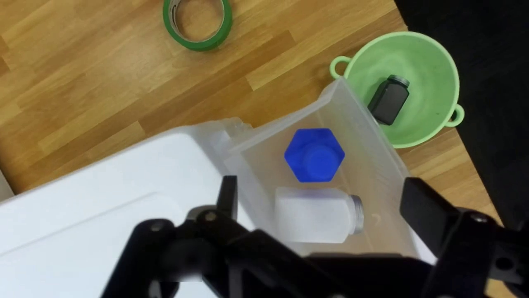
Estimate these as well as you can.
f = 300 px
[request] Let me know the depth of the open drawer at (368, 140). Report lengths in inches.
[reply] In this image, the depth of the open drawer at (368, 140) is roughly 8.2 in.
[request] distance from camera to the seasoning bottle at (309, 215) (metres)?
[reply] Looking through the camera, the seasoning bottle at (309, 215) is about 0.227 m away.
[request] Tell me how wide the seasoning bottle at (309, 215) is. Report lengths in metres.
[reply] The width of the seasoning bottle at (309, 215) is 0.041 m.
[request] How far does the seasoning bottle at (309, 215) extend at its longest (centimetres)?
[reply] The longest side of the seasoning bottle at (309, 215) is approximately 6.7 cm.
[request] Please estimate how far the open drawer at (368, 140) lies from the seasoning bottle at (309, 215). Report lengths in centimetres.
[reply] distance from the open drawer at (368, 140) to the seasoning bottle at (309, 215) is roughly 6.9 cm
